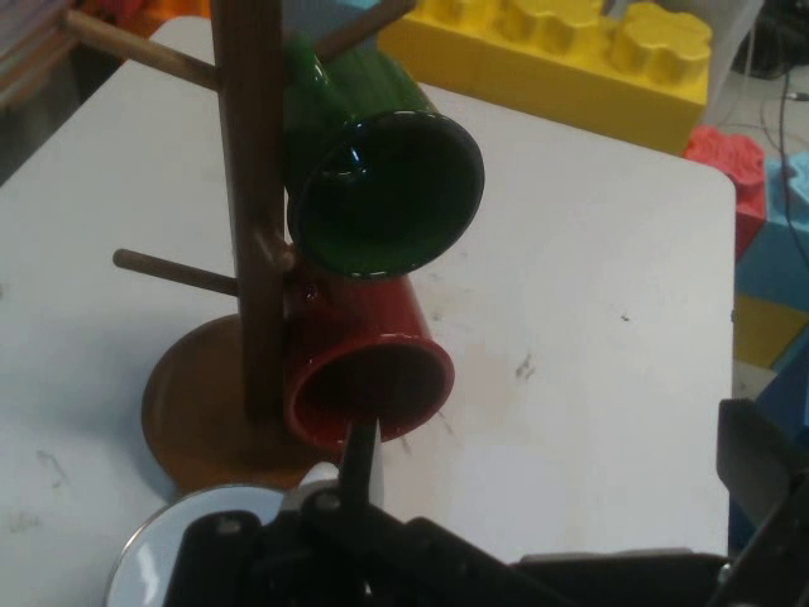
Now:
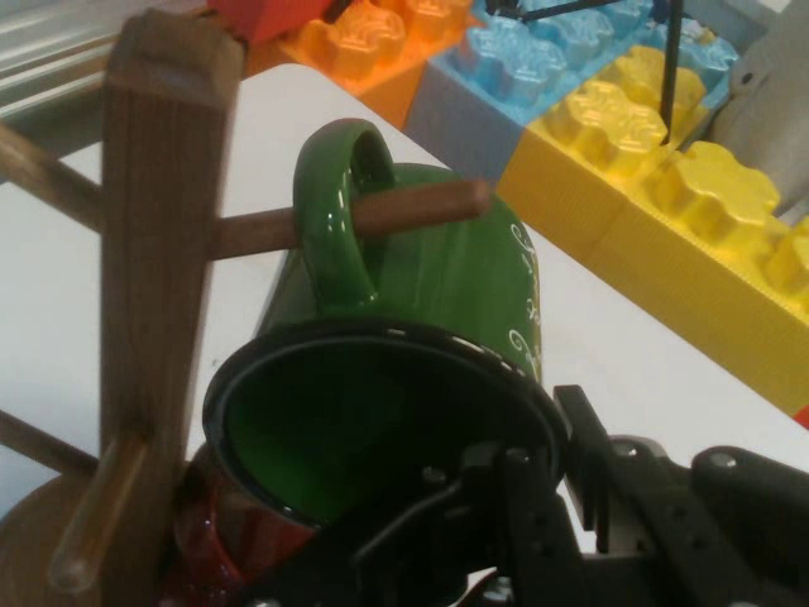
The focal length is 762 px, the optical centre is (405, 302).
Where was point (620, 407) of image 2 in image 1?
[534, 185]
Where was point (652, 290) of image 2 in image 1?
[531, 111]
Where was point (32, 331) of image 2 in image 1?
[91, 275]
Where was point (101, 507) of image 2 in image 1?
[274, 237]
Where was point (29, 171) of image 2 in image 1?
[180, 58]
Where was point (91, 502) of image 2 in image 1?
[267, 238]
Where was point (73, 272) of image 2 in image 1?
[97, 226]
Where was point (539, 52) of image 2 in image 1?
out of view
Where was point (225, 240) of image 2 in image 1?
[288, 65]
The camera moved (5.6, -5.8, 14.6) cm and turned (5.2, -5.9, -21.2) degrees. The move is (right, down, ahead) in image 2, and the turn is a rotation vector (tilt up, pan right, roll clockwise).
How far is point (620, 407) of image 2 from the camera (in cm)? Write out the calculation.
Same point in image 1: (534, 185)
Lens distortion: small
Corrected for the turn = (534, 185) rotated by (-5.2, 5.9, 21.2) degrees = (635, 321)
Parallax in y = 321 - 407 = -86 px
Pixels from centre = 321 - 302 = 19 px
Depth = (focal length * move down - pixels from centre * move ahead) / parallax = (762 * (-5.8) - 19 * 14.6) / (-86) = (-4419.6 - 277.4) / (-86) = -4697 / (-86) = 54.6 cm
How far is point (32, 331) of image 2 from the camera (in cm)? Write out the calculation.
Same point in image 1: (91, 275)
Lens distortion: small
Corrected for the turn = (91, 275) rotated by (-5.2, 5.9, 21.2) degrees = (196, 249)
Parallax in x = 196 - 32 = 164 px
Pixels from centre = 196 - 405 = -209 px
Depth = (focal length * move right - pixels from centre * move ahead) / parallax = (762 * 5.6 - (-209) * 14.6) / 164 = (4267.2 - (-3051.4)) / 164 = 7318.6 / 164 = 44.6 cm
